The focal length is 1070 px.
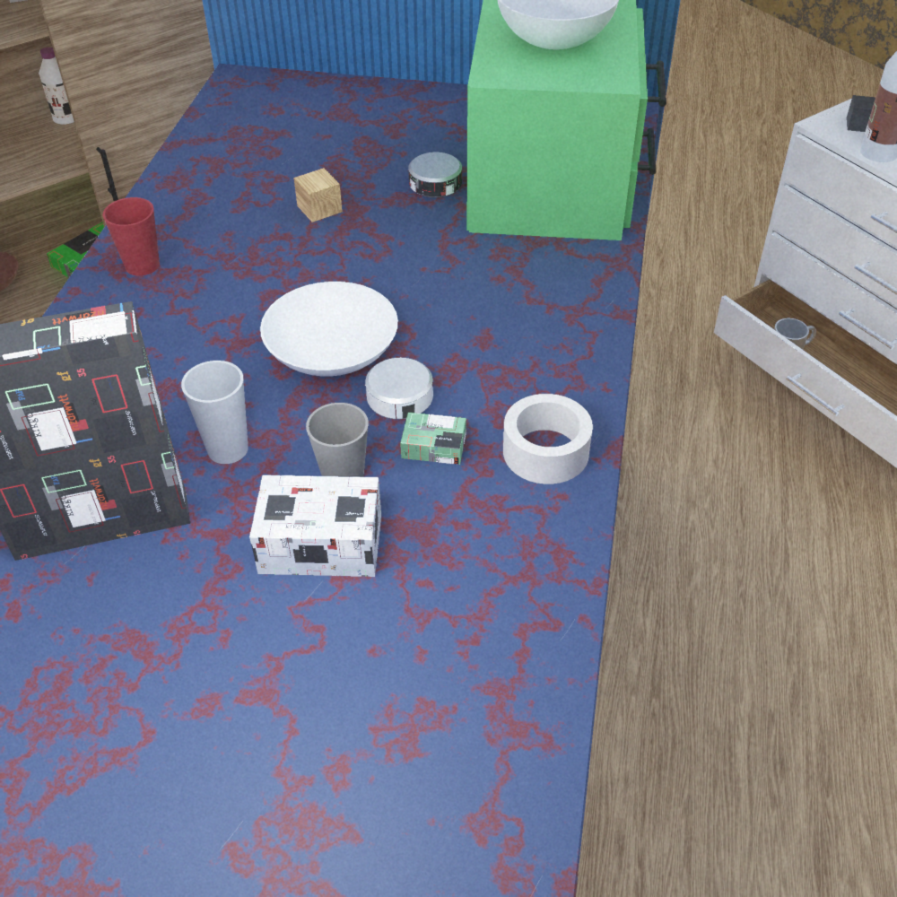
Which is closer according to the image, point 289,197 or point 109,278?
point 109,278

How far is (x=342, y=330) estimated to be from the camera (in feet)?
4.811

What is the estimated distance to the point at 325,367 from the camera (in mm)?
1415

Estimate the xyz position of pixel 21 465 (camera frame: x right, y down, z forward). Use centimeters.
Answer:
(-44.1, 1.8, 110.7)

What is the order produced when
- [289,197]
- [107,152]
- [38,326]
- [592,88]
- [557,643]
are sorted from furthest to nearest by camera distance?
[107,152] → [289,197] → [592,88] → [557,643] → [38,326]

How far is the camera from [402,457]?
130.3 centimetres

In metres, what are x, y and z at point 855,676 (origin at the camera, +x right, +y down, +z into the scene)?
(0.800, 0.449, 2.109)

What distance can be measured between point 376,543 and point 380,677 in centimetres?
16.0

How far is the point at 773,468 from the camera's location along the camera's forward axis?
8.174 ft

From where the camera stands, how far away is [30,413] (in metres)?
1.063

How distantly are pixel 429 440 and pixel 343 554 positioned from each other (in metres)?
0.202

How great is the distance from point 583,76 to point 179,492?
79.3 cm

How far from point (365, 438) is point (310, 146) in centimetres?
77.1

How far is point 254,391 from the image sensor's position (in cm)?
139.0

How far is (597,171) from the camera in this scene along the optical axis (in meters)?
1.531

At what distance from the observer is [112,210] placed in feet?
5.007

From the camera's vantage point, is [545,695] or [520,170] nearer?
[545,695]
